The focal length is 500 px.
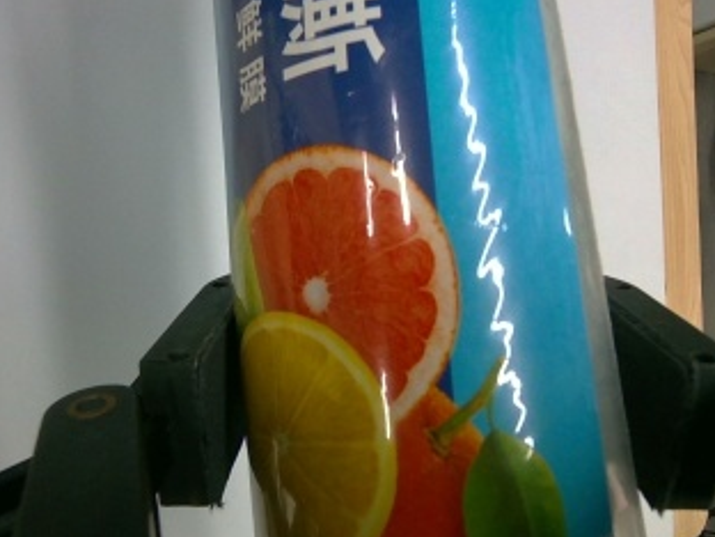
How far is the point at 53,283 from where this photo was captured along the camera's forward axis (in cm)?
19.3

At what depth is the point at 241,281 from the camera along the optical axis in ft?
0.24

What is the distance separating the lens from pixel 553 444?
0.06 meters

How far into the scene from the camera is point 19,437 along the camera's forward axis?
18.8 cm

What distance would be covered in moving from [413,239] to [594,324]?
2.8 cm

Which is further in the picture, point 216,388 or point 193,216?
point 193,216

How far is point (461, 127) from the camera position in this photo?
63 millimetres

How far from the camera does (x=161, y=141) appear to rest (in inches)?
8.34

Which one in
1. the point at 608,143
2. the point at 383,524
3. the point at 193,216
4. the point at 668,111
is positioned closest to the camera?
the point at 383,524

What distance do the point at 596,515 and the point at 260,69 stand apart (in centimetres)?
7.4

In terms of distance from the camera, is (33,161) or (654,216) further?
(654,216)

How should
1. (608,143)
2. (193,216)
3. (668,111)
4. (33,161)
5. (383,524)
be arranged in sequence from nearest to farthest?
(383,524) < (33,161) < (193,216) < (608,143) < (668,111)

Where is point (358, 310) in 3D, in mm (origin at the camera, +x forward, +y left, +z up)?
(62, 0, -5)

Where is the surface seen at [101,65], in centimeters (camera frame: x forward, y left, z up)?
(20.1, 10.2, 8.1)

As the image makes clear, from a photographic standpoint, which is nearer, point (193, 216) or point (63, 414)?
point (63, 414)

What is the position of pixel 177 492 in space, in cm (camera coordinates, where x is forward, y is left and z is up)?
(7.0, 2.5, -3.1)

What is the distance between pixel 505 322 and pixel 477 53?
3.5 cm

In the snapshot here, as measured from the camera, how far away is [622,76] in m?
0.36

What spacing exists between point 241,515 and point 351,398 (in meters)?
0.20

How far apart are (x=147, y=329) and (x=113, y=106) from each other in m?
0.09

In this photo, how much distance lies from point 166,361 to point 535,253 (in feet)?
0.16

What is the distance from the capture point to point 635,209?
370mm

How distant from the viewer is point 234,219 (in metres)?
0.07
